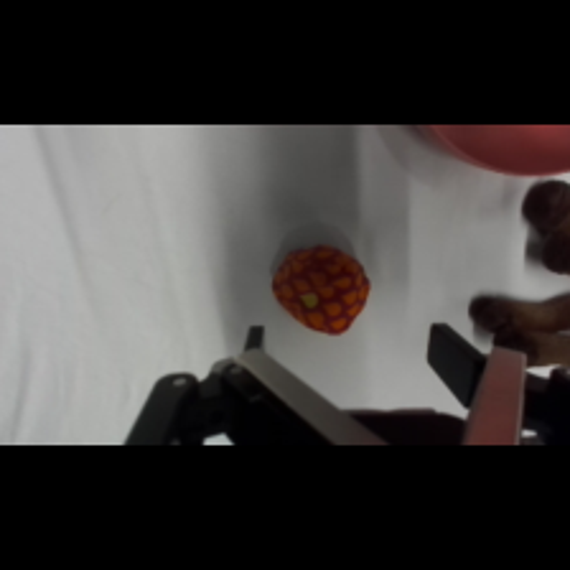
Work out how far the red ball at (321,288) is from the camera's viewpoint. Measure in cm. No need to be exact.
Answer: 22
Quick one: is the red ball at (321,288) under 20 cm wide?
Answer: yes
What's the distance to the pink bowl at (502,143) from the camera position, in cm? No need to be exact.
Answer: 22
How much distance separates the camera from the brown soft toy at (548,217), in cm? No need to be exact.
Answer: 23
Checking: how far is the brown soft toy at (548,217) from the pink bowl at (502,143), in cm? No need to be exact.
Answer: 7
